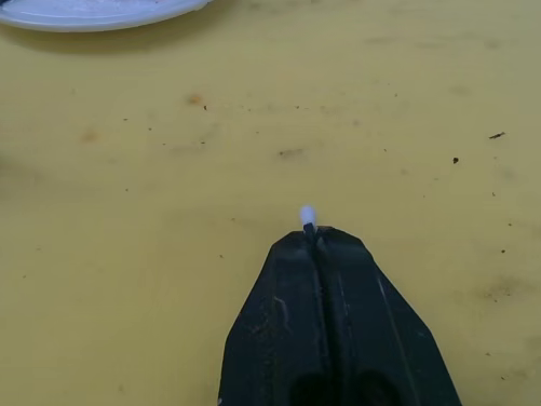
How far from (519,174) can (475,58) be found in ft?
0.219

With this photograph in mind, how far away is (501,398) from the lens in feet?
0.276

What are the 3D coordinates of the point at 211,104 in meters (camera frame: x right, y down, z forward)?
(-0.020, -0.034, 0.145)

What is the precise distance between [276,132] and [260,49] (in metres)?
0.052

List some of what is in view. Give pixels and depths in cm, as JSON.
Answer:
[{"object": "match", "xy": [307, 218], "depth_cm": 11.1}]

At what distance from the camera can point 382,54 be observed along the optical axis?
0.555ft

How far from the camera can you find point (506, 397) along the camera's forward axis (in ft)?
0.277

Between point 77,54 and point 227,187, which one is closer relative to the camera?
point 227,187

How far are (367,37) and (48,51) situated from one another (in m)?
0.131

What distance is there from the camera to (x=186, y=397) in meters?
0.083

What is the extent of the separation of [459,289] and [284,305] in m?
0.053

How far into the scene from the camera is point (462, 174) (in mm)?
125

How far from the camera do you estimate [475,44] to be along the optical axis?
6.92 inches

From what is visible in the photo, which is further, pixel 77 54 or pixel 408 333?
pixel 77 54

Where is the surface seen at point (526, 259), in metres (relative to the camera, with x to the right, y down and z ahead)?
(0.065, 0.014, 0.106)

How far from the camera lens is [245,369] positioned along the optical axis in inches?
2.43

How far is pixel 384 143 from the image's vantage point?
13.4 cm

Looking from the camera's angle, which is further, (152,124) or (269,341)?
(152,124)
